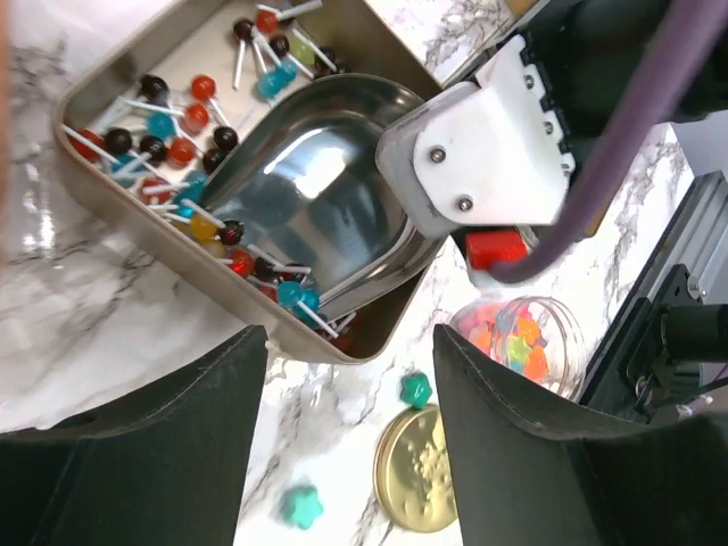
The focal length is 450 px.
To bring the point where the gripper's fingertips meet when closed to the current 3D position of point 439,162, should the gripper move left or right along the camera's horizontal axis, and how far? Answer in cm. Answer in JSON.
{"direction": "right", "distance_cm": 3.0}

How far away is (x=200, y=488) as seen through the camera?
3.55 inches

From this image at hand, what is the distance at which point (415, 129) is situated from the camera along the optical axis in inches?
5.74

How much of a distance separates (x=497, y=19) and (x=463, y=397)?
1.413 ft

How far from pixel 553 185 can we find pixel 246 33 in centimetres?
21.4

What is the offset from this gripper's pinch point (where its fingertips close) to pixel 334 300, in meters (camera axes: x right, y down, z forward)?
(-0.012, -0.006, 0.110)

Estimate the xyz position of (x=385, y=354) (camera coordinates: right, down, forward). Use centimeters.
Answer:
(1.2, 5.2, 30.7)

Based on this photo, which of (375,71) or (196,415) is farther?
(375,71)

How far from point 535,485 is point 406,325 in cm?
26.0

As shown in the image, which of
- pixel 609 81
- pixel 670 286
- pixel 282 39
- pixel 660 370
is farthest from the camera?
pixel 670 286

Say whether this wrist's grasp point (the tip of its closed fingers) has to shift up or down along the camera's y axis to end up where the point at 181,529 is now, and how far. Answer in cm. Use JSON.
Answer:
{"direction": "down", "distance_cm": 2.8}

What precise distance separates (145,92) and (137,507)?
232 mm

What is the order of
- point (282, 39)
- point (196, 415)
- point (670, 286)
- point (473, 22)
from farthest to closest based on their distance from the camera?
point (670, 286) > point (473, 22) > point (282, 39) > point (196, 415)

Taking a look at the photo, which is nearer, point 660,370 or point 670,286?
point 660,370

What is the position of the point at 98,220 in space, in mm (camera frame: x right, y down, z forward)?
(-137, -30, 225)

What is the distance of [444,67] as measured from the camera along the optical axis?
37.3cm

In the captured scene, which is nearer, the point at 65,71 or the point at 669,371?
the point at 65,71

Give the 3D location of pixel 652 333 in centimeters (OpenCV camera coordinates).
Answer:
(31.4, 6.1, 48.5)

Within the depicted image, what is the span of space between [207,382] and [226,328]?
16.5 centimetres

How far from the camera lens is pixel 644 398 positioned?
1.523 ft

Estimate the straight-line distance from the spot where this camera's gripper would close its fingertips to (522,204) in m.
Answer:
0.074

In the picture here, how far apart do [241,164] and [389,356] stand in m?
0.158

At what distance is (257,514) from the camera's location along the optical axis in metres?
0.249

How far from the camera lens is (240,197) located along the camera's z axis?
0.816ft

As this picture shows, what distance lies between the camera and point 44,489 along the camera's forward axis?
0.052 m

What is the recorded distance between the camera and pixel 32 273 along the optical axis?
8.19 inches

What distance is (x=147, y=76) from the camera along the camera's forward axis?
0.769 ft
